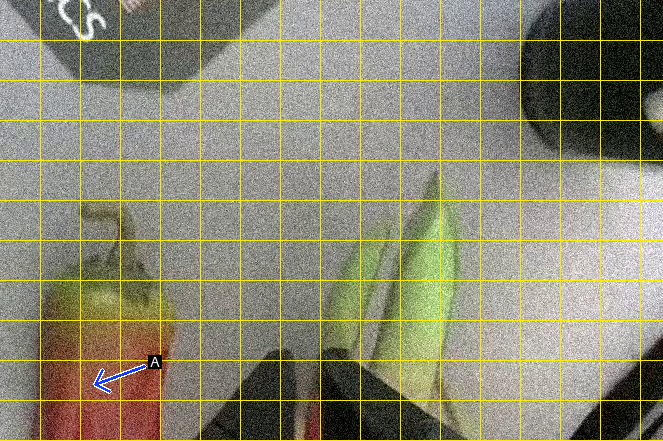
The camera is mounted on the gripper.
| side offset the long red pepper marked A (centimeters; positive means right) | -5.7 |
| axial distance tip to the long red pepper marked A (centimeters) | 4.1 |
